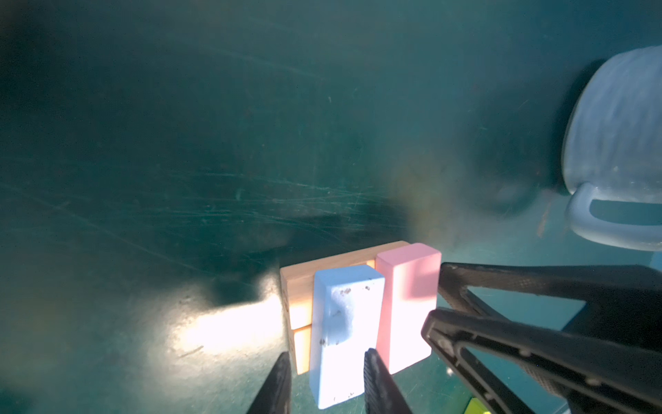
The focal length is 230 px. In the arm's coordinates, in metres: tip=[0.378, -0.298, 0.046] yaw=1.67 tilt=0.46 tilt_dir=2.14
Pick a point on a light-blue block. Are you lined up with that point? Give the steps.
Light-blue block: pixel (348, 294)
Spot straight below the gripper: (320, 352)
Error right in the image ≈ 0.011 m
Error up in the image ≈ 0.024 m
Image right, in the arm's axes = (cos(yaw), sin(yaw)) = (cos(1.67), sin(1.67)) = (-0.099, 0.995)
Image up, in the arm's axes = (-sin(yaw), cos(yaw)) = (-0.995, -0.099)
Move = error right * image right + error up * image up = 0.011 * (-0.099, 0.995) + 0.024 * (-0.995, -0.099) = (-0.025, 0.009) m
Goal = tip + move = (0.378, -0.298) + (-0.025, 0.009) = (0.353, -0.289) m
Length of the move = sqrt((-0.025)^2 + 0.009^2) = 0.027 m
Lined up (within 0.02 m)? 0.027 >= 0.02, so no
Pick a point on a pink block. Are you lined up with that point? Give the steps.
Pink block: pixel (408, 265)
Spot straight below the gripper: (320, 352)
Error right in the image ≈ 0.044 m
Error up in the image ≈ 0.030 m
Image right, in the arm's axes = (cos(yaw), sin(yaw)) = (cos(1.67), sin(1.67)) = (-0.099, 0.995)
Image up, in the arm's axes = (-sin(yaw), cos(yaw)) = (-0.995, -0.099)
Move = error right * image right + error up * image up = 0.044 * (-0.099, 0.995) + 0.030 * (-0.995, -0.099) = (-0.034, 0.041) m
Goal = tip + move = (0.378, -0.298) + (-0.034, 0.041) = (0.344, -0.257) m
Length of the move = sqrt((-0.034)^2 + 0.041^2) = 0.053 m
Lined up (within 0.02 m)? 0.053 >= 0.02, so no
